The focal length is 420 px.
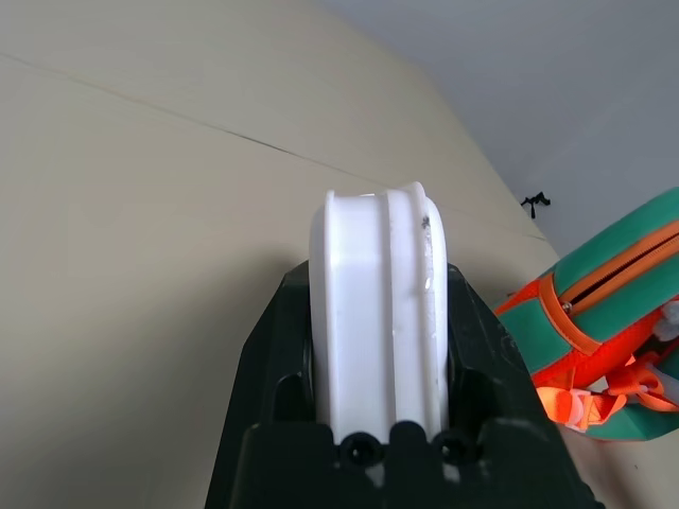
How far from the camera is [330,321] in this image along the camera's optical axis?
8.3 cm

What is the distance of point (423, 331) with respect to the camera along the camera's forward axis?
8.2cm

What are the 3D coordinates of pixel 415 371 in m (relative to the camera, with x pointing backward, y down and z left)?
(-0.080, 0.022, -0.014)

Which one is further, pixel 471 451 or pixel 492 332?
pixel 492 332

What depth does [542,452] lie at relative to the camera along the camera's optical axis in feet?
0.20

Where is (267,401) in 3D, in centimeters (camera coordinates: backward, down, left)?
(-7.2, 2.5, 1.2)

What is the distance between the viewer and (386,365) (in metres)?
0.08

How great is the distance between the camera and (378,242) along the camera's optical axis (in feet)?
0.28

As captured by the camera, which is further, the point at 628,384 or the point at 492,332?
the point at 628,384

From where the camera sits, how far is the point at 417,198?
0.09 metres

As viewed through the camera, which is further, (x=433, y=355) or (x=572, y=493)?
(x=433, y=355)

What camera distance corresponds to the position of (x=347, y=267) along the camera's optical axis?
0.278 ft

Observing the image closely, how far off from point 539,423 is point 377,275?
38 millimetres

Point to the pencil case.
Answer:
(605, 302)

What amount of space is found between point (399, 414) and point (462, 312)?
2.6 cm

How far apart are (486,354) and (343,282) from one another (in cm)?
3.1

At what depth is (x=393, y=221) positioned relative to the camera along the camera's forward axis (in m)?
0.09

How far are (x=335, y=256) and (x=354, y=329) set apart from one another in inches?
0.59
